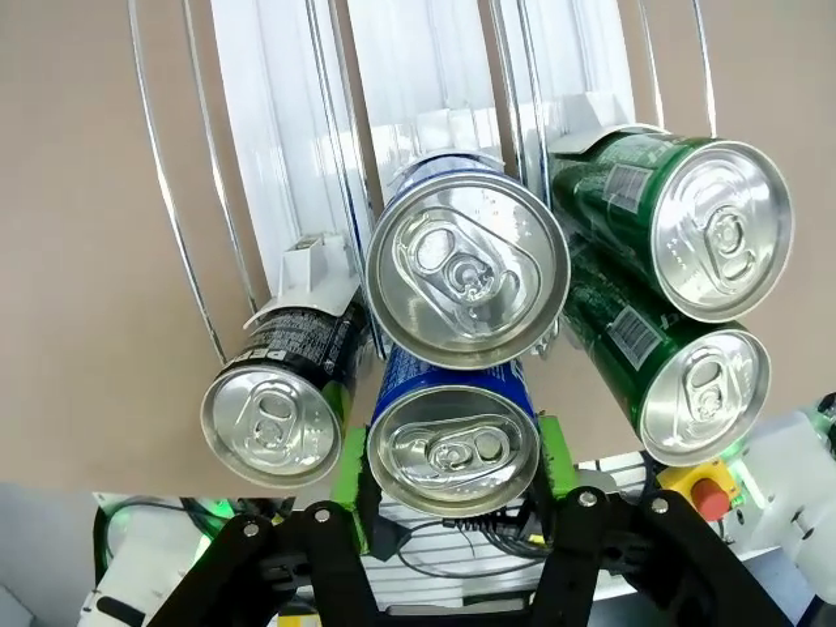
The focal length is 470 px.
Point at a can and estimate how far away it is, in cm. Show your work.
Pixel: (453, 436)
Endpoints: (371, 426), (538, 445)
Span in pixels = sqrt((538 - 371)^2 + (445 - 426)^2) = 168 px
Physical span: about 4.8 cm
Depth = focal length * physical span / span in pixels = 470 * 4.8 / 168 = 13.4 cm
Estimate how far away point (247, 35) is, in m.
0.204
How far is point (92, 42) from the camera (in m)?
0.205
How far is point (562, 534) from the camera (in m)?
0.095
